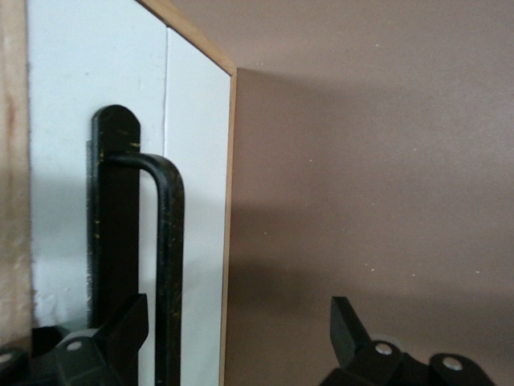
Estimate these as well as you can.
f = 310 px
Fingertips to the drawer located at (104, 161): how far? Measured from the fingertips, the drawer located at (104, 161) is 10.1 cm away.
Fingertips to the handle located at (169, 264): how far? Measured from the fingertips, the handle located at (169, 264) is 5.3 cm away.
